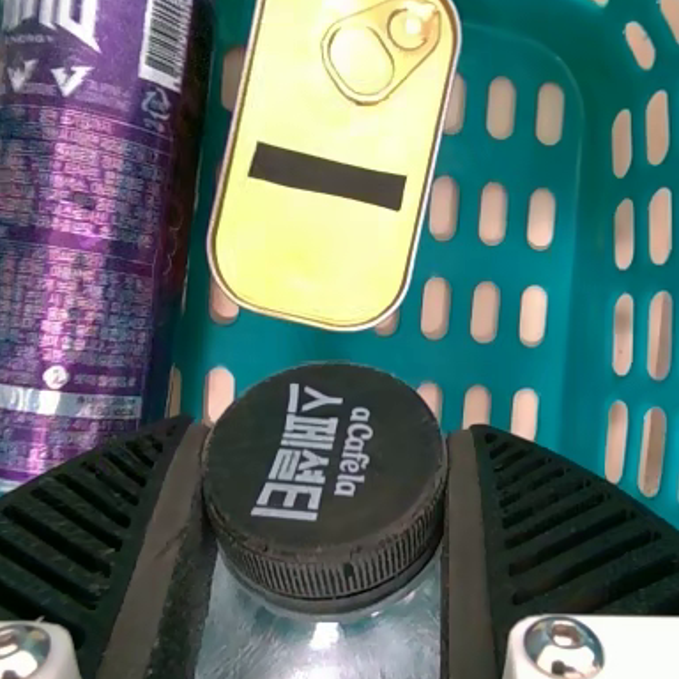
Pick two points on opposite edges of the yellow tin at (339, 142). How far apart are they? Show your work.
True size ~ 5.3 cm
Endpoints: (233, 120), (433, 162)
Apparent size = sqrt((433 - 233)**2 + (162 - 120)**2) = 204 px
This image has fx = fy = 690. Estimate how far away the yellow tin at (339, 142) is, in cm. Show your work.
Distance = focal length * true size / apparent size = 690 * 5.3 / 204 = 17.9 cm
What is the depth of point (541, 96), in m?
0.236
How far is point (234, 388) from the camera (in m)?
0.229
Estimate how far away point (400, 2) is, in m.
0.178
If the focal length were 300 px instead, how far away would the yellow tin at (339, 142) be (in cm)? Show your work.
Distance = focal length * true size / apparent size = 300 * 5.3 / 204 = 7.8 cm
